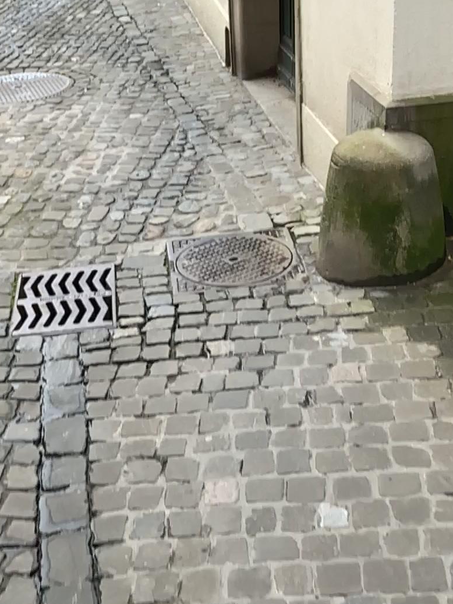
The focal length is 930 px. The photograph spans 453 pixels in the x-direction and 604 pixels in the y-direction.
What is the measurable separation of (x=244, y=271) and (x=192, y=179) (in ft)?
3.32

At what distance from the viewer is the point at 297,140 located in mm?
4780

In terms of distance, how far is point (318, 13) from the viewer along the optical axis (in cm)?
382

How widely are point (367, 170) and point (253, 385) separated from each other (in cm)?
90

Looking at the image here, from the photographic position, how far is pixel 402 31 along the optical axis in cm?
316

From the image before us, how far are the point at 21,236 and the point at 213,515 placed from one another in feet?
6.62

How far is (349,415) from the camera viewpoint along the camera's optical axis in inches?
103

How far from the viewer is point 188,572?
213 centimetres

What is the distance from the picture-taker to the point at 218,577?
2.10 m

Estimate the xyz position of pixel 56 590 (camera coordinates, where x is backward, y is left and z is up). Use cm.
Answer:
(-213, 38, -65)

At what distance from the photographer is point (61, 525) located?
7.64 feet

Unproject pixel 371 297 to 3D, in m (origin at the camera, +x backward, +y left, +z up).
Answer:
(-3.24, -0.50, 0.02)

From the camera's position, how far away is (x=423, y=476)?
2348mm

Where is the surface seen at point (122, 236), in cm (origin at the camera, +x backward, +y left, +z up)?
(-391, 44, 28)

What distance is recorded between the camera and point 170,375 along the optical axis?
291 centimetres
